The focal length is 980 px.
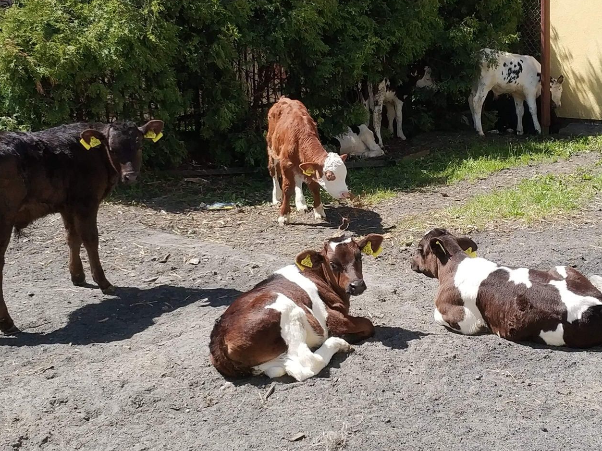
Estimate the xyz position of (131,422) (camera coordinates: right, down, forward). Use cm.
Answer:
(-92, 108, 545)

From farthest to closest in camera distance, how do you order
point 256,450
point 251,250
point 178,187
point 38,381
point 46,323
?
point 178,187, point 251,250, point 46,323, point 38,381, point 256,450

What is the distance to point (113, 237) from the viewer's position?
9605 mm

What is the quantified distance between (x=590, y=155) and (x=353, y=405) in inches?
309

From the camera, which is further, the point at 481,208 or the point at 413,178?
the point at 413,178

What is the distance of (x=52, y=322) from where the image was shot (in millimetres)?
7373

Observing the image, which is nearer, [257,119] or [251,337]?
[251,337]

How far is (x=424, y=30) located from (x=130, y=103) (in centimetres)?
436

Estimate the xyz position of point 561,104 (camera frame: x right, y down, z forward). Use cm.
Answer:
(390, -181, 1435)

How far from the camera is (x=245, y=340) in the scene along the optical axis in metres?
5.67

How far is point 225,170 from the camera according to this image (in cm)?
1219

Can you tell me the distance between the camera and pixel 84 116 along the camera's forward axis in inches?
453

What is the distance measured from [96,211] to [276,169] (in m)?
3.09

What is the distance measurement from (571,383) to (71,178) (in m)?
4.19

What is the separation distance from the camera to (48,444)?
5.30 m

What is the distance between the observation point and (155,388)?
5.79 metres

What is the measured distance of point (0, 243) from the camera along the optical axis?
7177 mm

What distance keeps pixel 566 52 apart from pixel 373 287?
7895 millimetres

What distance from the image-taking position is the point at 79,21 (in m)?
11.5

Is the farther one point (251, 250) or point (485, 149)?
point (485, 149)

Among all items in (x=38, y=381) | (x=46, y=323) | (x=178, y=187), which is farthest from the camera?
(x=178, y=187)

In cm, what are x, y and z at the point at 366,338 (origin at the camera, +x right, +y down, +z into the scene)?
(42, 73, 632)

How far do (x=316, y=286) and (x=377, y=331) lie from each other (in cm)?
57
